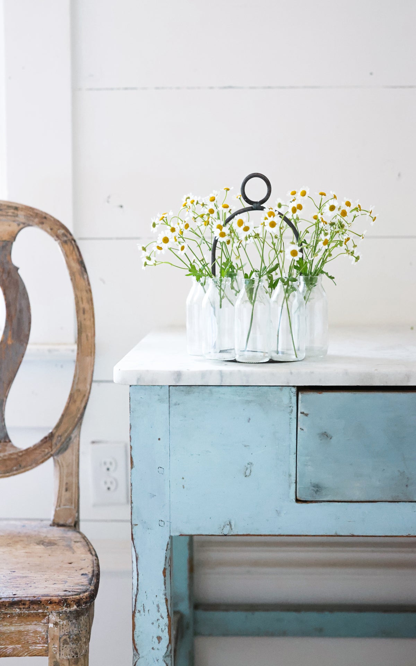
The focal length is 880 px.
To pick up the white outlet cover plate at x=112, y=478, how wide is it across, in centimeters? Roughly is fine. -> 7 centimeters.
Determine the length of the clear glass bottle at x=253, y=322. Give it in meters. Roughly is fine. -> 0.12 meters.
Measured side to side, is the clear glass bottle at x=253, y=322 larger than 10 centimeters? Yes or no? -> No.
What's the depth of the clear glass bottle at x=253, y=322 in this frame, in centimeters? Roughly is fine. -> 123 centimeters.
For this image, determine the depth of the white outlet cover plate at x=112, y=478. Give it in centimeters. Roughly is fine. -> 171 centimeters.
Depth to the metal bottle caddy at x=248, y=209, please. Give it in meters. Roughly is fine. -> 1.24 meters.
